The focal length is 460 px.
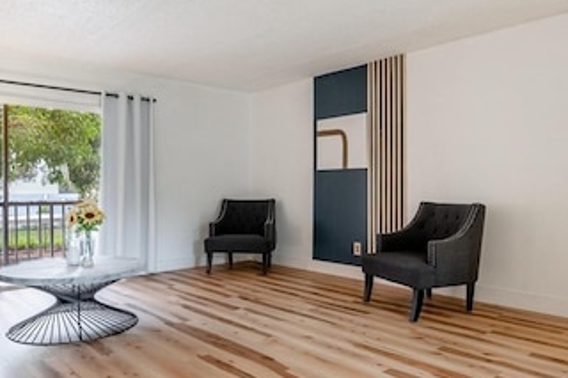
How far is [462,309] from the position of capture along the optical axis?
150 inches

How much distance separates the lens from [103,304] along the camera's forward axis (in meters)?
3.77

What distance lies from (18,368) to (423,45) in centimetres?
406

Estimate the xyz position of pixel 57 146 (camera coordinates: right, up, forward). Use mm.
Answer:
(-2507, 469, 5124)

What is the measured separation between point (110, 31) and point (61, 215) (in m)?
2.48

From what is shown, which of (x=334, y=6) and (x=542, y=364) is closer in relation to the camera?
(x=542, y=364)

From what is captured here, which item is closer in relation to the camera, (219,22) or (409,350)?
(409,350)

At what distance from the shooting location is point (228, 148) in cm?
627

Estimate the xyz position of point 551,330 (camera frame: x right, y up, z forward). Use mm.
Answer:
(1862, -992, 3240)

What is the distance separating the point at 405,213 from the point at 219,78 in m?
2.74

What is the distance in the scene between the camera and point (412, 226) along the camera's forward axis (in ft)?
13.7

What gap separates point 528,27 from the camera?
3.78m

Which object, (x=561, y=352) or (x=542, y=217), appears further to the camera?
(x=542, y=217)

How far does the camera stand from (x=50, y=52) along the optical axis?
4.49 metres

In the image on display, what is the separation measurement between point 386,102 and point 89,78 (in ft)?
10.5

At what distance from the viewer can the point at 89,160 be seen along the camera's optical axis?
524 centimetres

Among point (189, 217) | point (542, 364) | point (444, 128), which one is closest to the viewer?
point (542, 364)

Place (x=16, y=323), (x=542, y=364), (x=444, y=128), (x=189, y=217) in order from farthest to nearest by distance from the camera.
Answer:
(x=189, y=217) → (x=444, y=128) → (x=16, y=323) → (x=542, y=364)

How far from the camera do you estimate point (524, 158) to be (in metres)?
3.81

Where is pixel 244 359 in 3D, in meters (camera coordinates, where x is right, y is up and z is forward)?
(-0.24, -1.00, 2.71)

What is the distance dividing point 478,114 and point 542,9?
0.94 meters

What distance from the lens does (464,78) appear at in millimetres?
4187

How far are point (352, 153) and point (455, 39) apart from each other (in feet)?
5.12
